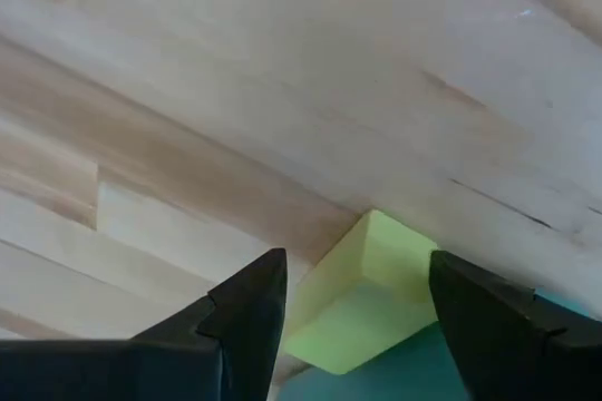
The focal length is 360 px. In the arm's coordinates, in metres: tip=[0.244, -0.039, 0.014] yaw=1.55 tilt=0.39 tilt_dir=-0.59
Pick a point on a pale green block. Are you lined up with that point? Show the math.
Pale green block: pixel (361, 306)
Going straight down, the gripper lands at: (360, 263)
Offset right in the image: about 0.002 m
Offset up in the image: about -0.013 m
Image right, in the arm's axes = (cos(yaw), sin(yaw)) = (cos(1.55), sin(1.55)) = (0.021, 1.000)
Image up, in the arm's axes = (-sin(yaw), cos(yaw)) = (-1.000, 0.021)
Move = offset right * image right + offset up * image up = 0.002 * (0.021, 1.000) + (-0.013) * (-1.000, 0.021) = (0.013, 0.002) m
Target = tip + move = (0.244, -0.039) + (0.013, 0.002) = (0.257, -0.037) m
Length of the move = sqrt(0.013^2 + 0.002^2) = 0.013 m
Lined up (within 0.02 m)? 0.013 < 0.02, so yes
